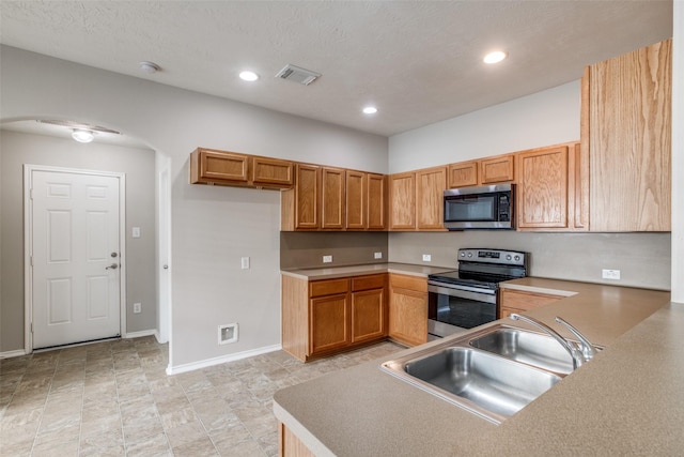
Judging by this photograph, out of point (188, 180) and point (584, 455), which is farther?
point (188, 180)

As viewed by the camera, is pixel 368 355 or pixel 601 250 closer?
pixel 601 250

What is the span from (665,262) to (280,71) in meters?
3.48

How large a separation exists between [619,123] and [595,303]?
1204 millimetres

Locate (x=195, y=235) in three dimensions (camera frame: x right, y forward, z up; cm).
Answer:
(-147, 327, -7)

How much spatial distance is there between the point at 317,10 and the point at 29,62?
2309 mm

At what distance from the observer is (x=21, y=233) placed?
150 inches

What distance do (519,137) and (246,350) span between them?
3669mm

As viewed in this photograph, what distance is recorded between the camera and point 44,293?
3949 millimetres

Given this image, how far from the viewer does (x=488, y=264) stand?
3.60 metres

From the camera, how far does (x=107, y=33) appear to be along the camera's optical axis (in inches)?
90.2

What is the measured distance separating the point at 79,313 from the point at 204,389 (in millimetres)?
2487

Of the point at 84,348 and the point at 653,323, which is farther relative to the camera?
the point at 84,348

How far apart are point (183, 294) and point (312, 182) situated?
5.90 ft

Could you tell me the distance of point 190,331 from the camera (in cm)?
325

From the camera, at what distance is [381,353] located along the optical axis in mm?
3707

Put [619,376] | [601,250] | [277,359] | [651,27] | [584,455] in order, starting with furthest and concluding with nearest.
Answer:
[277,359], [601,250], [651,27], [619,376], [584,455]

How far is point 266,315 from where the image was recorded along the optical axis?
375cm

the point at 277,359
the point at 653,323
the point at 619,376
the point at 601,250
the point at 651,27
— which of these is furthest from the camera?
the point at 277,359

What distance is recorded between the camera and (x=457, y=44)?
2412mm

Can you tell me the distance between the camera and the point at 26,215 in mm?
3838

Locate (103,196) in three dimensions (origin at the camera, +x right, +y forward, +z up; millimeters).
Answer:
(-3121, 4281, 419)

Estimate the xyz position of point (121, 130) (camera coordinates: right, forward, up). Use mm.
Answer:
(-1965, 2918, 876)
